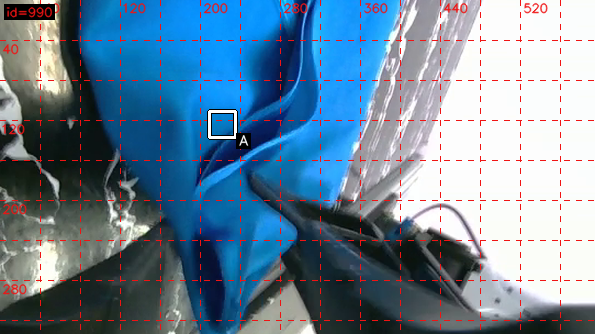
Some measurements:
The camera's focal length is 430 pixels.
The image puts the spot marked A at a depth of 7 inches.
